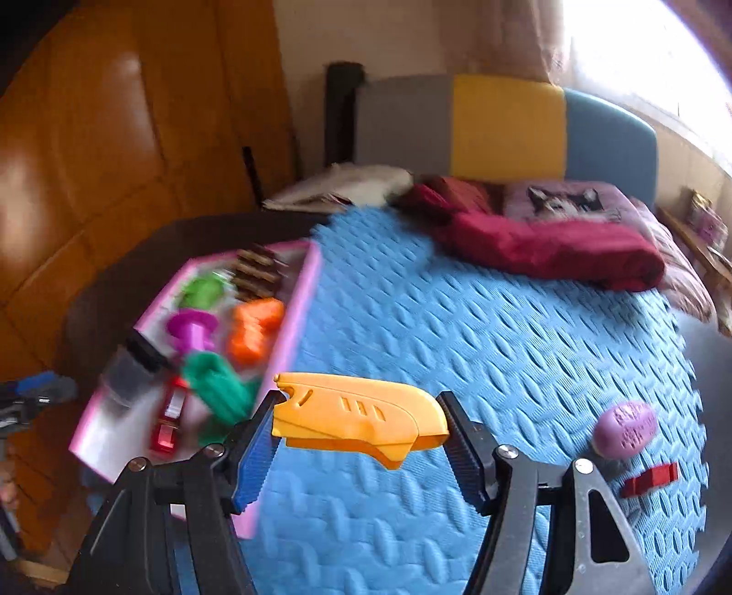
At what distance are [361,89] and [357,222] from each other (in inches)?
32.34

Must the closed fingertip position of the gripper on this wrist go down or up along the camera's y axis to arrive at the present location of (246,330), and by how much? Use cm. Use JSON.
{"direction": "up", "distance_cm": 2.8}

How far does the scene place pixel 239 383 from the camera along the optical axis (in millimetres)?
164

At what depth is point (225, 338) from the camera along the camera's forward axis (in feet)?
0.827

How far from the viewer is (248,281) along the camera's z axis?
261 mm

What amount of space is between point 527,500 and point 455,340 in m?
0.183

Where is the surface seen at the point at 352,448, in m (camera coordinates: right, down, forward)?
(-0.002, 0.046, 0.093)

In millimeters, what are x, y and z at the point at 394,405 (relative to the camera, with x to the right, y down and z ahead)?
(12, 31, 98)

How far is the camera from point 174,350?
0.247 metres

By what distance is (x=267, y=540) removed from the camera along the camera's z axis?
0.123 meters

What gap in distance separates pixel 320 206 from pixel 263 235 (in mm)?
166

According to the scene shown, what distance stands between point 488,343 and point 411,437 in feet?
0.522

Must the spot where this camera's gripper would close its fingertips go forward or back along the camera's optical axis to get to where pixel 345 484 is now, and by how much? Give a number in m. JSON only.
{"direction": "forward", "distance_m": 0.020}

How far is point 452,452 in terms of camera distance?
0.089 m

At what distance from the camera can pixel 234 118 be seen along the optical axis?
0.904 meters

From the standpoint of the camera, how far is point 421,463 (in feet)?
0.510

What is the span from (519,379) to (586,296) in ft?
0.555

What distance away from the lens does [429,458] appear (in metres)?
0.157

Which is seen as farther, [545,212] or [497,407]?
[545,212]

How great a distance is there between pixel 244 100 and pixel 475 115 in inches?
38.46

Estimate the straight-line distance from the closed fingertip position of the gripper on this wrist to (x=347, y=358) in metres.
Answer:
0.097

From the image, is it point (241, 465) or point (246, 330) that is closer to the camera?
point (241, 465)

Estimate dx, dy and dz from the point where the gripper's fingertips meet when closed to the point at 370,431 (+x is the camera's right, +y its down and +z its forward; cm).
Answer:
(0.3, 0.2, -3.7)

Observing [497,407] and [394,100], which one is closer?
[497,407]

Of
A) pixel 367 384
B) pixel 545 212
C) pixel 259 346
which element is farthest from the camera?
pixel 545 212

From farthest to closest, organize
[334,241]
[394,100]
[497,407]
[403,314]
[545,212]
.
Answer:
1. [394,100]
2. [545,212]
3. [334,241]
4. [403,314]
5. [497,407]

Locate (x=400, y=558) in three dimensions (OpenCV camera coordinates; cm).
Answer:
(2.2, 13.1, 11.2)
